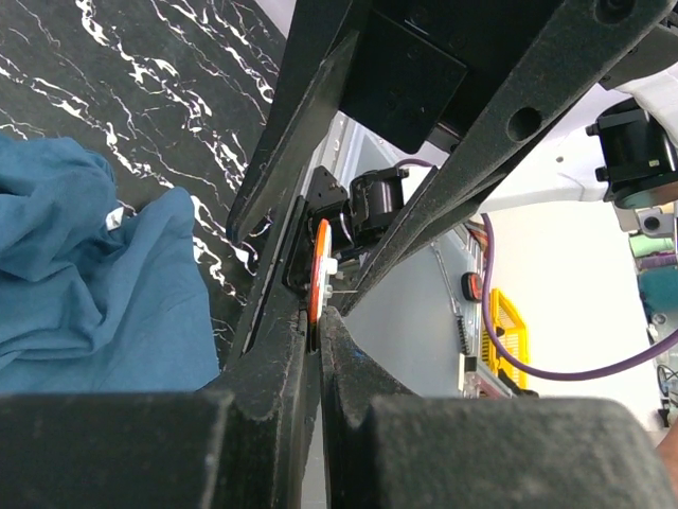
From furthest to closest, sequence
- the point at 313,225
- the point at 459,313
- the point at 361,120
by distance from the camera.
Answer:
1. the point at 459,313
2. the point at 313,225
3. the point at 361,120

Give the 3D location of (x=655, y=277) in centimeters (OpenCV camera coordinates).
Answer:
(160.8, 11.6, 237.6)

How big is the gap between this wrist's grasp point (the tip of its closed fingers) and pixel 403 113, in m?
0.087

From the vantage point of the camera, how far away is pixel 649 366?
7.112 feet

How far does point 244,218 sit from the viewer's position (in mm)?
150

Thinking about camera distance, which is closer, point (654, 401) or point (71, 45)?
point (71, 45)

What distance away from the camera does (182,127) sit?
1.551 ft

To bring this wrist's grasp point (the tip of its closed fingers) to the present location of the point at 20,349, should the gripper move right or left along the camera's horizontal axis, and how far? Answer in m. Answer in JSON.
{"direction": "left", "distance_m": 0.199}

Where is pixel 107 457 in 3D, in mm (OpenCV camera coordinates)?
(-16, 14, 30)

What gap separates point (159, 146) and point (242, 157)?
11.0 centimetres

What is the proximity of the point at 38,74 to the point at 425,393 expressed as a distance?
67.2 cm

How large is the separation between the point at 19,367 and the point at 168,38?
36.1 cm

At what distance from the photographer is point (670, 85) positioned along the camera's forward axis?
0.300 meters

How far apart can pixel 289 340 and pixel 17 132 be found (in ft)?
1.156

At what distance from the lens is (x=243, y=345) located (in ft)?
1.566

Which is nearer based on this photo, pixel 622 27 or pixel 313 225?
pixel 622 27

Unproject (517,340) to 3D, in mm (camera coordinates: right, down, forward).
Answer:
(710, 344, 1848)

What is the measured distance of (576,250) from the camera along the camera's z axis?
2.262 m

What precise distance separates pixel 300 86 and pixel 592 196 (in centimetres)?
39.5

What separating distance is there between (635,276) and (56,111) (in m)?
2.691

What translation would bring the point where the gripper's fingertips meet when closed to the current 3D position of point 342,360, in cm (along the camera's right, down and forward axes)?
(1.0, 0.3, -5.5)

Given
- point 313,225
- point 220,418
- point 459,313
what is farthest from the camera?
point 459,313

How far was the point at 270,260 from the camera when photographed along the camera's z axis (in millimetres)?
534

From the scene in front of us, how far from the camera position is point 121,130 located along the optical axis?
0.413 m

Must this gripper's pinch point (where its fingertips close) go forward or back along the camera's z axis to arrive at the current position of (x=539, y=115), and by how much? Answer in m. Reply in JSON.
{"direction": "back", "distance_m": 0.020}

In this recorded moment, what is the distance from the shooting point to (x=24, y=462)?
0.030 metres

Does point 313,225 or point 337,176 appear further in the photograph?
point 337,176
